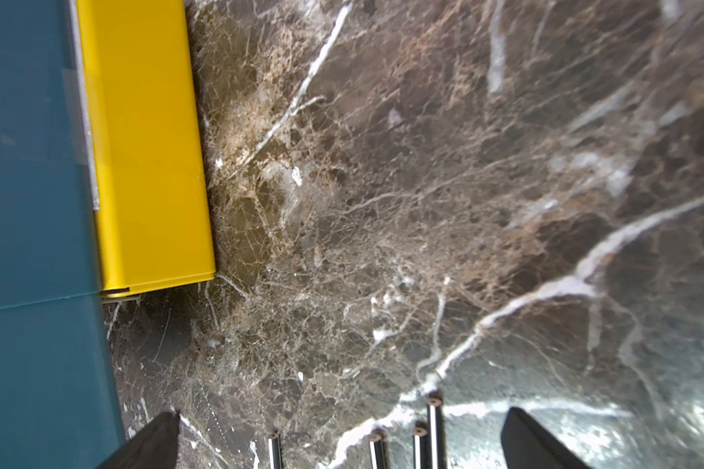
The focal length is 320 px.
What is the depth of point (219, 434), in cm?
26.3
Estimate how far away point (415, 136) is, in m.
0.156
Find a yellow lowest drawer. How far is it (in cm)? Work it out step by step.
Location: (147, 134)
Endpoints: (90, 128), (197, 116)
Size in pixels = sqrt((197 - 90)**2 + (128 - 116)**2) = 108 px
Real size ~ 7.0 cm
Distance = focal length * real size / size in pixels = 320 * 7.0 / 108 = 20.7 cm
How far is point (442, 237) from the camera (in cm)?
15.2
